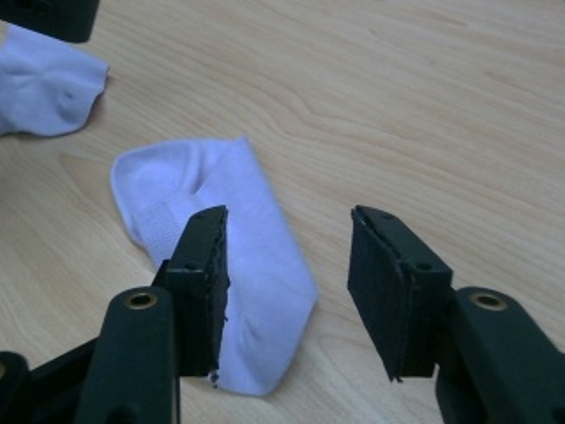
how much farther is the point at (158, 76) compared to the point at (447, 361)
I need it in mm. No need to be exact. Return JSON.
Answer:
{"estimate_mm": 197}
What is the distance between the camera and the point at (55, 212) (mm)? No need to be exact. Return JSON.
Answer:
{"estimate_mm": 197}
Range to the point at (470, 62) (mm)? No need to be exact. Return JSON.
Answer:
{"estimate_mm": 278}
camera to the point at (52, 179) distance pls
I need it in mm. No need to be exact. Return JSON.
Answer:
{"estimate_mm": 211}
